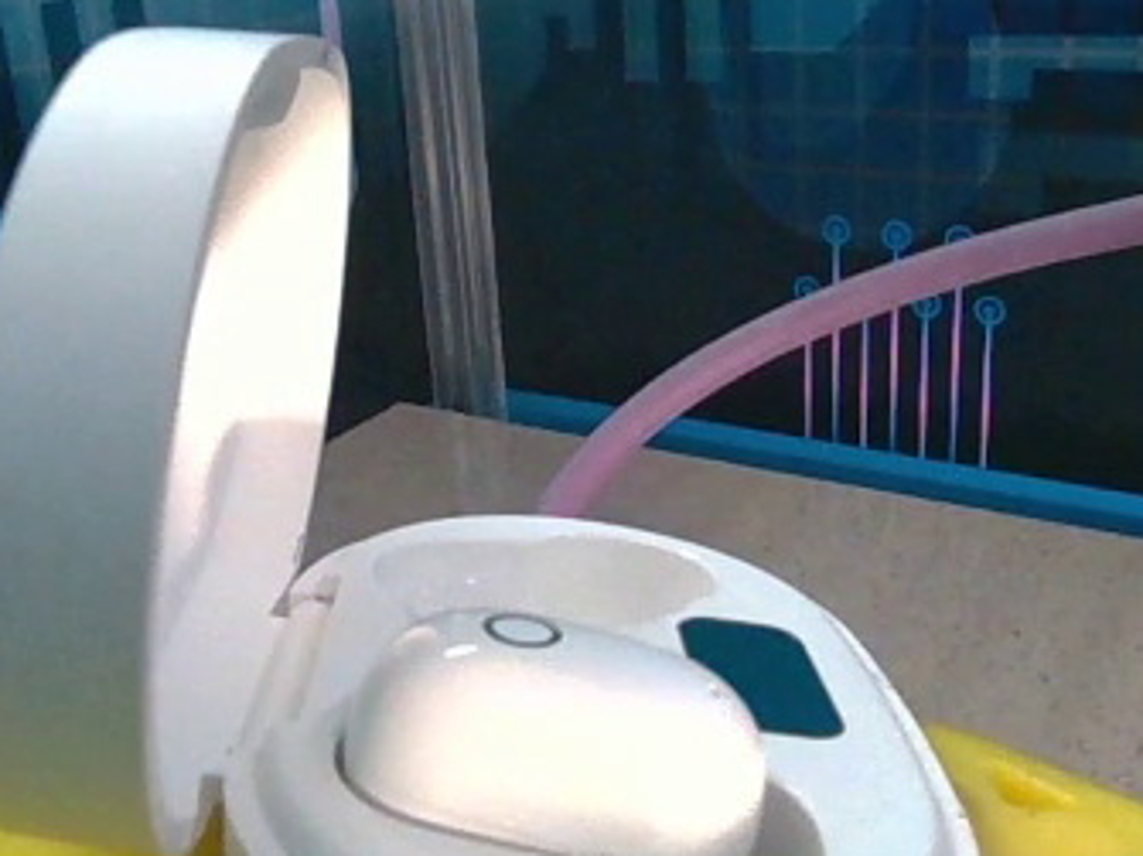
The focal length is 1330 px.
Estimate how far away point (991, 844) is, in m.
0.071
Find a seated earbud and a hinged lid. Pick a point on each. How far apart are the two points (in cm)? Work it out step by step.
Seated earbud: pixel (598, 751), depth ≈ 6.3 cm
Hinged lid: pixel (145, 387), depth ≈ 5.3 cm
Gap in the image plane ≈ 2.6 cm
Depth gap = 6.3 - 5.3 = 1.0 cm
Total distance = √(gap in the image plane² + depth gap²) = √(2.6² + 1.0²) = 2.8 cm
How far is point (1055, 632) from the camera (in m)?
0.591
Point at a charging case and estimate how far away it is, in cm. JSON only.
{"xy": [151, 683], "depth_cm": 5.6}
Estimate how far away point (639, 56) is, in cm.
81.4
